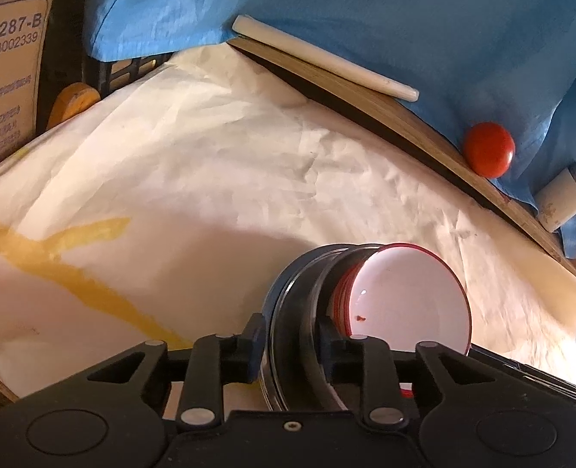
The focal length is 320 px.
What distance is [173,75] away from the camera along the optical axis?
289mm

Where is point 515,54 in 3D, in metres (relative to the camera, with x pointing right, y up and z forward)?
(0.276, 0.223, 0.271)

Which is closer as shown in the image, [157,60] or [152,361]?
[152,361]

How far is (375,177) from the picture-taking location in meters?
0.362

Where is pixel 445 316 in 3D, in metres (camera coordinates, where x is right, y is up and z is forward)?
(0.093, -0.048, 0.170)

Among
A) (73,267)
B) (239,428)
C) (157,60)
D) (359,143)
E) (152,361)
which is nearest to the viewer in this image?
(239,428)

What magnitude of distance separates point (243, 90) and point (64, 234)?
26.7 centimetres

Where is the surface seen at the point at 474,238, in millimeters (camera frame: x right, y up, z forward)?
(258, -4, 390)

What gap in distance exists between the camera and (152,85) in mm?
254

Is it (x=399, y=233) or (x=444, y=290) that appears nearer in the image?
(x=444, y=290)

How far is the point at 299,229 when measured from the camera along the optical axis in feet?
0.855

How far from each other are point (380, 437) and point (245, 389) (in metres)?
0.126

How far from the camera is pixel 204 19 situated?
10.27 inches

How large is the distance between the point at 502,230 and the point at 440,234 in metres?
0.153

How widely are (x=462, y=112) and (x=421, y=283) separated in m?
0.308

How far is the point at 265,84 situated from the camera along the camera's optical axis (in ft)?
1.160

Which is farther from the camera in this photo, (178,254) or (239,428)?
(178,254)

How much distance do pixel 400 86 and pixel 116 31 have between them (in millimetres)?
314

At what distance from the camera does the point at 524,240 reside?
0.392 m

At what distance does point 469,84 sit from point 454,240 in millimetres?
207

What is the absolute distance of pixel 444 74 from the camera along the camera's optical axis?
343 mm

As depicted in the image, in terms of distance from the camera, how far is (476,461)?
39 millimetres

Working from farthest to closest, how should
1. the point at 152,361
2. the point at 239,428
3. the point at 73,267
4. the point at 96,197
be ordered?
the point at 96,197, the point at 73,267, the point at 152,361, the point at 239,428
